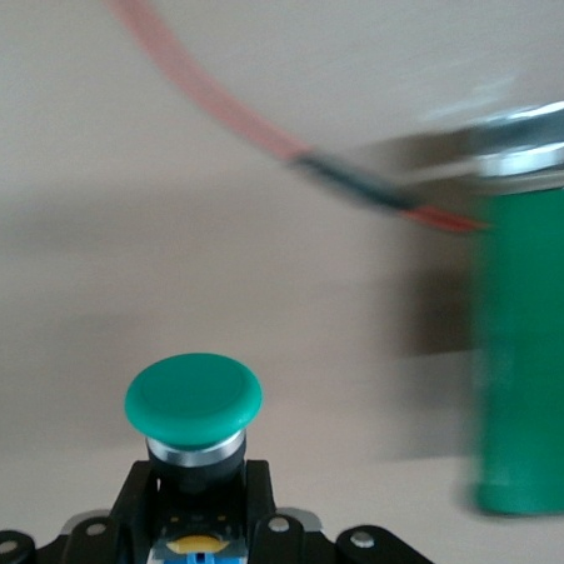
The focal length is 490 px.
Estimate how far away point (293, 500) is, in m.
0.307
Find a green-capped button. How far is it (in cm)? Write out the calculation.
Position in the image: (190, 400)
Edges: (125, 400), (260, 400)
Size in pixels = 260 - 125 = 135 px
Actual size ~ 3.6 cm
Depth = focal length * actual size / size in pixels = 490 * 3.6 / 135 = 13.1 cm
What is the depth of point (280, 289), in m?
0.254
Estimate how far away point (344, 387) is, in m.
0.275
